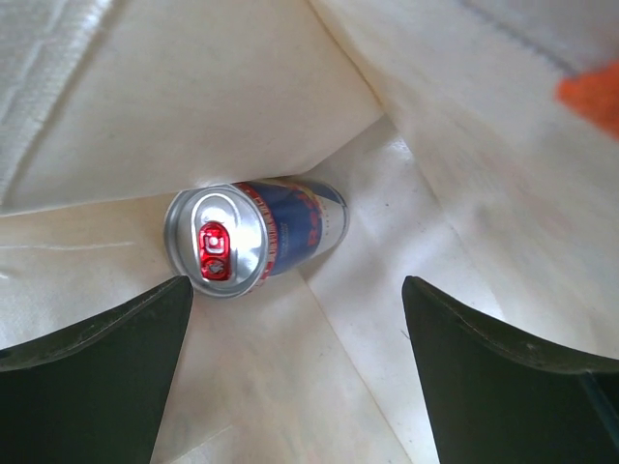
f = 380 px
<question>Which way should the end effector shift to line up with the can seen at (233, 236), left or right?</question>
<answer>Left.</answer>
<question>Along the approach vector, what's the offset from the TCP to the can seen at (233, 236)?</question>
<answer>0.019 m.</answer>
